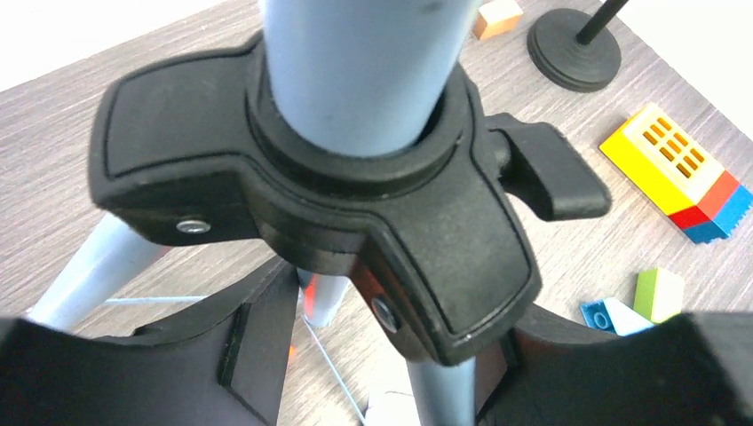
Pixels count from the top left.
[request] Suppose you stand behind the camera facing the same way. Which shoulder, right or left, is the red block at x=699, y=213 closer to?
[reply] Right
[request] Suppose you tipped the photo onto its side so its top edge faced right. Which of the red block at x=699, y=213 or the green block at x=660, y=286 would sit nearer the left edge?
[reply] The green block
